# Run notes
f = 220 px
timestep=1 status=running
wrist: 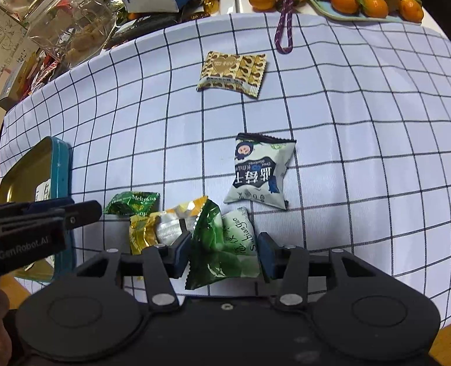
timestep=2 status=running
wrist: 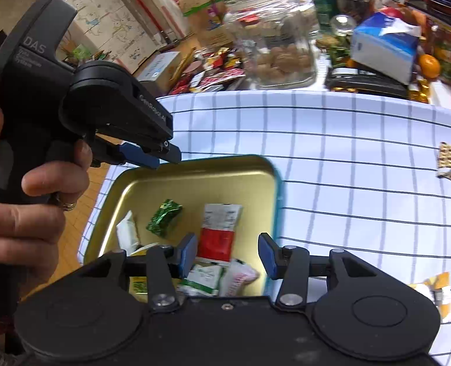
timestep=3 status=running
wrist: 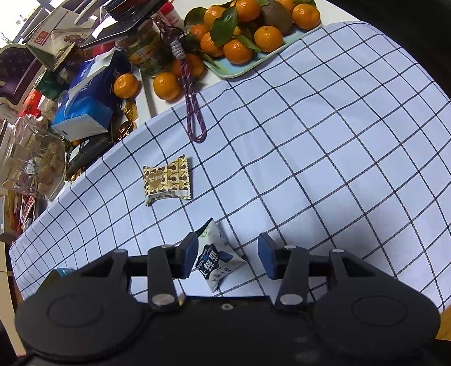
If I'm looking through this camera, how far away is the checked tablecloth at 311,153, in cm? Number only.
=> 21.2
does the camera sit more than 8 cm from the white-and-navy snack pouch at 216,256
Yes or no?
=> Yes.
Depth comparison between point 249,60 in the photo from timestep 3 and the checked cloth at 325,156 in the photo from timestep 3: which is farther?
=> point 249,60 in the photo from timestep 3
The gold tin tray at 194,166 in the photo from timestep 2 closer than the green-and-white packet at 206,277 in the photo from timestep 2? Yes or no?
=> No.
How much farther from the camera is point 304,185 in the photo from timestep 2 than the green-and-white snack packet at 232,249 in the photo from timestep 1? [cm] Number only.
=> 11.7
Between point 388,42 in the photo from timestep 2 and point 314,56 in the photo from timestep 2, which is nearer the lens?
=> point 388,42 in the photo from timestep 2
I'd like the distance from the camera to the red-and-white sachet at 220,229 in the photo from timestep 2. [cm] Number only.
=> 25.6
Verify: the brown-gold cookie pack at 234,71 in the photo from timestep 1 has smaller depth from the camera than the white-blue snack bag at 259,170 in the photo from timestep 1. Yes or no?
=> No.
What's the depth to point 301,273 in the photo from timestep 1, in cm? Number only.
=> 6.9
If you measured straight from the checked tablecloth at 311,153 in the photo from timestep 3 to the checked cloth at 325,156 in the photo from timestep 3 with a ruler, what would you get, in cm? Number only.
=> 1.6
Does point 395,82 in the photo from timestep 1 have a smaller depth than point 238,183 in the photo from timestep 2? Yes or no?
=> Yes.
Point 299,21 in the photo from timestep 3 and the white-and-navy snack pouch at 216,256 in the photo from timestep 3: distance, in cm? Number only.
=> 32.5
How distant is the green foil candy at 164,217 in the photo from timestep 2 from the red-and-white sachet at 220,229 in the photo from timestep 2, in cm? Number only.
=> 9.3
